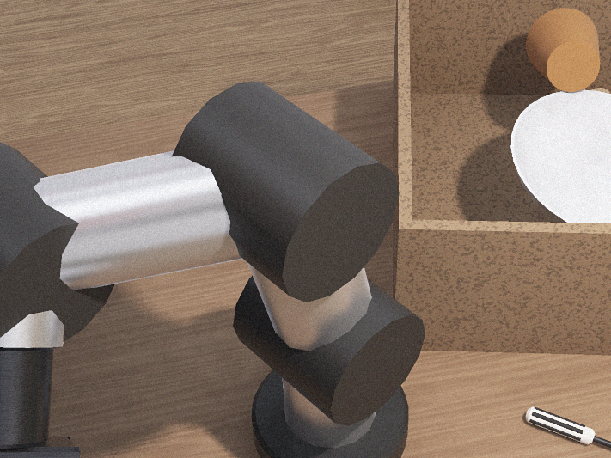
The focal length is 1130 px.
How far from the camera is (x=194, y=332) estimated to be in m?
1.12

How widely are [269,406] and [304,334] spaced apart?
0.18m

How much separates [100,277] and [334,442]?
0.30 metres

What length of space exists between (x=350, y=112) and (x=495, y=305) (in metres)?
0.39

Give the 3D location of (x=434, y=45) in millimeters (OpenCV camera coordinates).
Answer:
(150, -213, 1313)

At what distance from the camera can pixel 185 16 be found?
2.64 meters

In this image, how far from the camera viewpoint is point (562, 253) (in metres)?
0.99

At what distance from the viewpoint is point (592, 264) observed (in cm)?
99.8

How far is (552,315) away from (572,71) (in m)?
0.25

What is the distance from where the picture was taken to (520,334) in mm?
1074

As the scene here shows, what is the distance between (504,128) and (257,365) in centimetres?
43.6

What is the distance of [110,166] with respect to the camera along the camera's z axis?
0.78 m

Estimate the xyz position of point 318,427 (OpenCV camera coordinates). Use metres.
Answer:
(0.011, 0.170, 0.965)

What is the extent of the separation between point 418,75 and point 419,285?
1.291 ft

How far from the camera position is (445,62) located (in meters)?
1.33

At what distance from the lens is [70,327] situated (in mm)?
805

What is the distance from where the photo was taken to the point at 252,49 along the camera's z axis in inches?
100.31

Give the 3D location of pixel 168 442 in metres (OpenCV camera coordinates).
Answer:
(-0.125, 0.195, 1.035)
